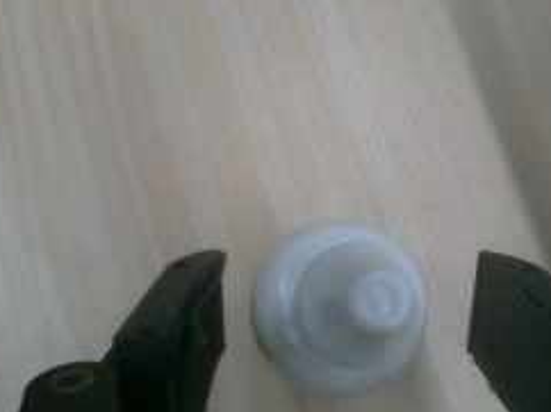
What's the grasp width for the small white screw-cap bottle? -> approximately 46 millimeters
